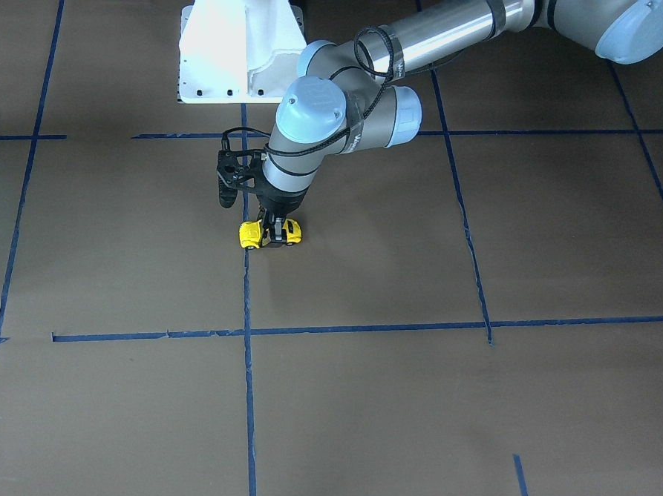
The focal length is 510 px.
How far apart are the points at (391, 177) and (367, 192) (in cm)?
5.8
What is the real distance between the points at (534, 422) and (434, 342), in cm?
18.8
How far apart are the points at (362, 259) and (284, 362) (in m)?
0.23
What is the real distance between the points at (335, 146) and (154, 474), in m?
0.53
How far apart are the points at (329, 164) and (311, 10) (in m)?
0.41
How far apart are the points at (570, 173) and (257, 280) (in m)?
0.65
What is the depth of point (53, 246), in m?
0.88
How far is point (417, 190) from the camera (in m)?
0.96
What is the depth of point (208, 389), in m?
0.79
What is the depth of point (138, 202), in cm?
92.2
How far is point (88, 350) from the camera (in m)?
0.81
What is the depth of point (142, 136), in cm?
97.9
